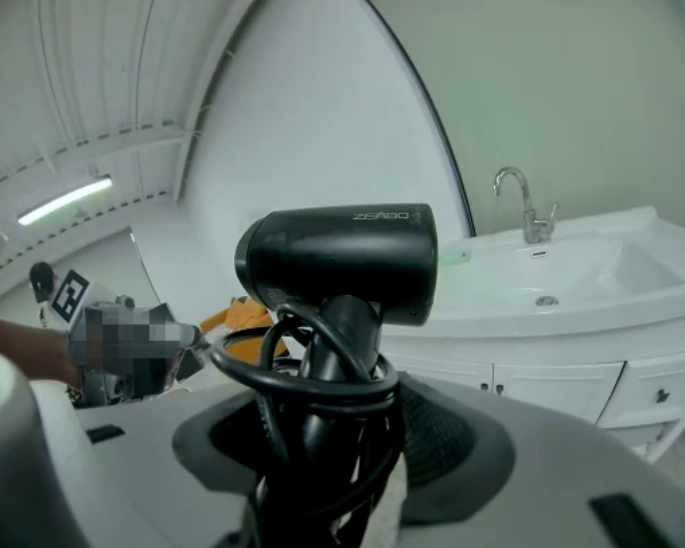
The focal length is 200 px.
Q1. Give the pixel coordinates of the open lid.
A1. not in this picture

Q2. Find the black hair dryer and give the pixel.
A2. (337,260)

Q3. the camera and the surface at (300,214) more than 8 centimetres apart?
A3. yes

